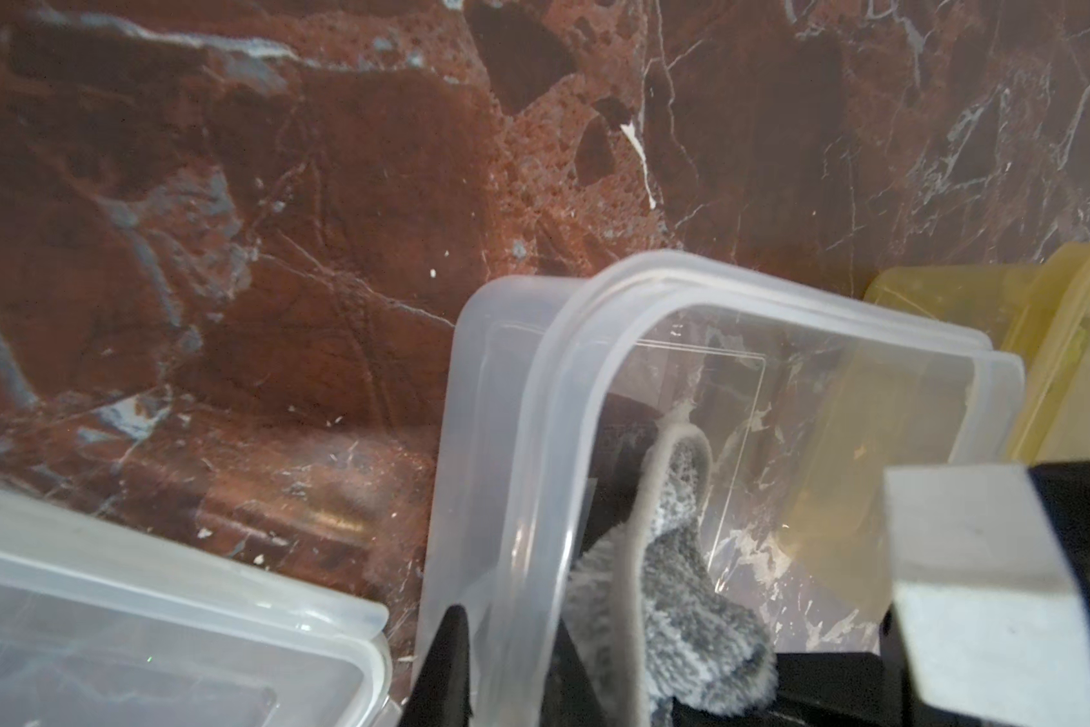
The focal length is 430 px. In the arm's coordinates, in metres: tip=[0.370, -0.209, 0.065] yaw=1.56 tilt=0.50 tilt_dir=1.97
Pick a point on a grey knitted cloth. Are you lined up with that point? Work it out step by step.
Grey knitted cloth: pixel (667, 640)
Going straight down, the gripper lands at: (437, 512)
Offset right in the image ≈ 0.046 m
Offset up in the image ≈ -0.020 m
Image right, in the arm's axes = (cos(yaw), sin(yaw)) = (cos(1.56), sin(1.56)) = (0.011, 1.000)
Image up, in the arm's axes = (-sin(yaw), cos(yaw)) = (-1.000, 0.011)
Move = offset right · image right + offset up · image up = 0.046 · (0.011, 1.000) + (-0.020) · (-1.000, 0.011) = (0.021, 0.046) m
Target = tip + move = (0.370, -0.209) + (0.021, 0.046) = (0.391, -0.163) m
Distance to move = √(0.021² + 0.046²) = 0.051 m
Lined up (within 0.02 m)? 0.051 ≥ 0.02, so no
